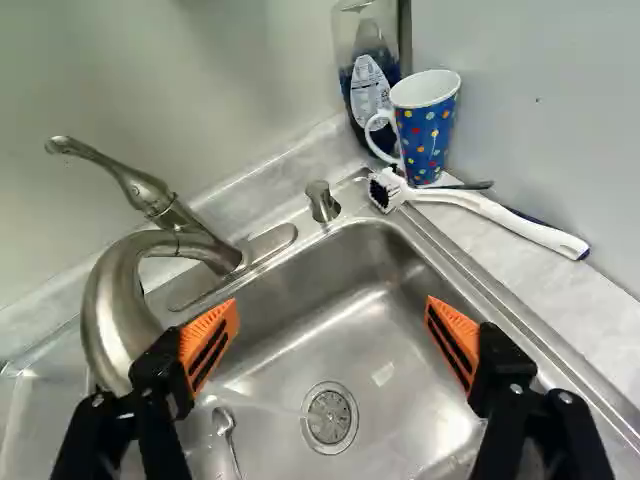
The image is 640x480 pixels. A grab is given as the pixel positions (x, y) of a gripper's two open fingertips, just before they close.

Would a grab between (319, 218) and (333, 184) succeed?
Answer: Yes

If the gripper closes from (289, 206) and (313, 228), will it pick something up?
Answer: No

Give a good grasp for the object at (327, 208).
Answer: [[306, 209], [339, 194]]

